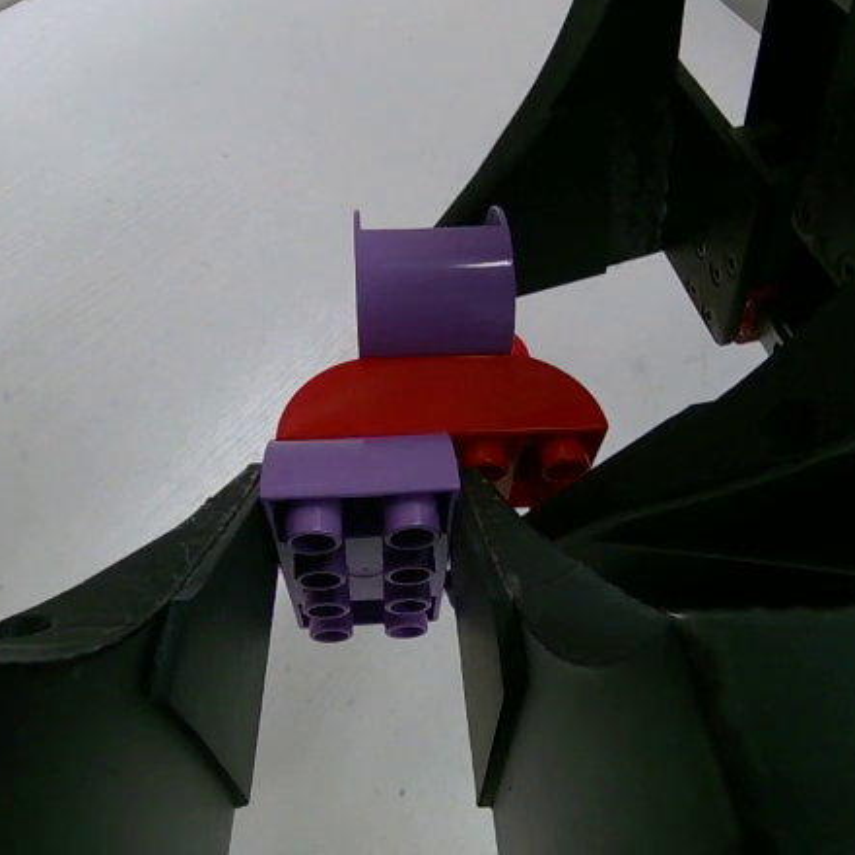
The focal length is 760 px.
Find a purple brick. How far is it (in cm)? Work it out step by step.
Location: (436, 286)
Edges: (355, 285), (514, 280)
Size in the image = √((514 − 355)² + (285 − 280)²) = 159 px
Physical size ≈ 3.2 cm
Distance from the camera = focal length × physical size ÷ size in the image = 760 × 3.2 ÷ 159 = 15.3 cm
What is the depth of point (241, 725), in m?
0.110
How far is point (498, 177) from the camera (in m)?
0.175
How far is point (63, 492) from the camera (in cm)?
37.5
